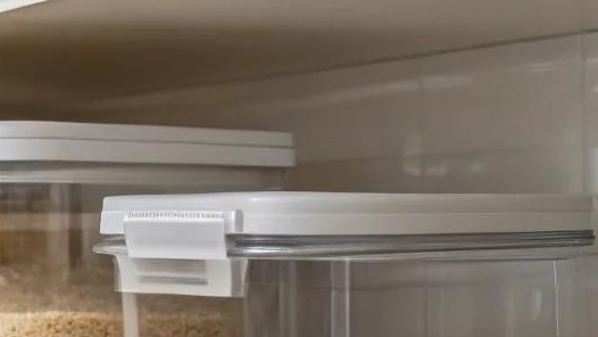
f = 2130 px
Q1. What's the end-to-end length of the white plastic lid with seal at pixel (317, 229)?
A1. 18.1 cm

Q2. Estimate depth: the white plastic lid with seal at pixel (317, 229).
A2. 76.7 cm

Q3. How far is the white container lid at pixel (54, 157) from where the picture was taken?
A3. 89.5 cm

